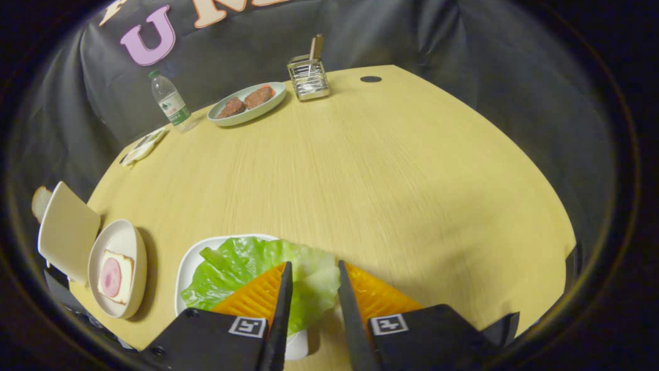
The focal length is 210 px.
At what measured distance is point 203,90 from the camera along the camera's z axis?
25.06 inches

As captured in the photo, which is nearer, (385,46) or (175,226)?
(175,226)

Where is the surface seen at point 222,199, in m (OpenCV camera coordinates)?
(-0.153, 0.023, 0.265)

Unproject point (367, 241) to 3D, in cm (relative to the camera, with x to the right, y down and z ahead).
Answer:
(3.8, 6.3, 19.2)

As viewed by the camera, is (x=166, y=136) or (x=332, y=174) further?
(x=166, y=136)

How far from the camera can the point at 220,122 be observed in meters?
0.403

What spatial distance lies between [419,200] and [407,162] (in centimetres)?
6.8

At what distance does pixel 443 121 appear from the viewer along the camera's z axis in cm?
31.0

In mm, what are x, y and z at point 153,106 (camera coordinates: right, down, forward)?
(-783, -415, 594)

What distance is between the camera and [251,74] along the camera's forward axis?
24.95 inches

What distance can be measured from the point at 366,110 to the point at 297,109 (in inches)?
5.95

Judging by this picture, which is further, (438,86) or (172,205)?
(438,86)

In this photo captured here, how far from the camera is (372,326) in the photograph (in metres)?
0.063

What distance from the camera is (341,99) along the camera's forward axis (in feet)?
1.364

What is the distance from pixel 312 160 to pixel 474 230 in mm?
234

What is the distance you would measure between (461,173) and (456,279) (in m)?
0.152

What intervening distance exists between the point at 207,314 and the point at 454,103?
510mm

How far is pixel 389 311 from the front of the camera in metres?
0.080

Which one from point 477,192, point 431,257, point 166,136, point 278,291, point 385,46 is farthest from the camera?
point 385,46

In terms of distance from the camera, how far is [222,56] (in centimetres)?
54.3

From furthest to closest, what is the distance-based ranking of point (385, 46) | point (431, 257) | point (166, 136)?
point (385, 46) → point (166, 136) → point (431, 257)

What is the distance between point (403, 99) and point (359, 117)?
0.126 metres

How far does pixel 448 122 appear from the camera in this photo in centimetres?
30.5
